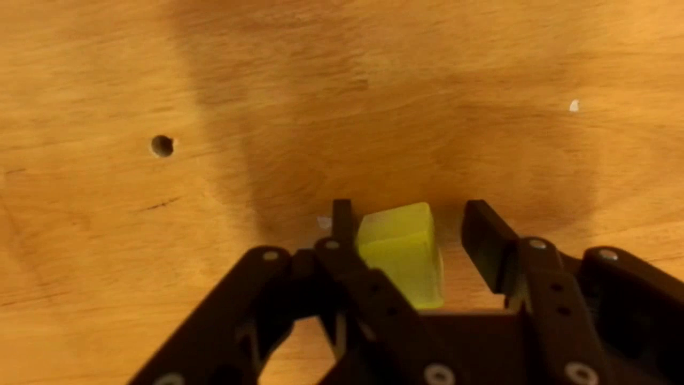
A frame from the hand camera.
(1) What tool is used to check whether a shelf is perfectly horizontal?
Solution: A spirit level
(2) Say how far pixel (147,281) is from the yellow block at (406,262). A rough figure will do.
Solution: 12 centimeters
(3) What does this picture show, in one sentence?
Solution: It shows a black robotic gripper with its fingers on either side of a yellow block on a wooden surface.
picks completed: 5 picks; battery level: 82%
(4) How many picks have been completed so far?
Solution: 5 picks
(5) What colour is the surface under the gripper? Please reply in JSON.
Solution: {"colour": "light brown"}
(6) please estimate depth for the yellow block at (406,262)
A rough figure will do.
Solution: 14 centimeters
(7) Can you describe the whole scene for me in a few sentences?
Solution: A black gripper with two jointed fingers reaches in from the bottom of the view over a wooden surface. A yellow block sits between the fingers, close to the left one. The wood has visible grain, a small round hole on the left and a few small pale marks.
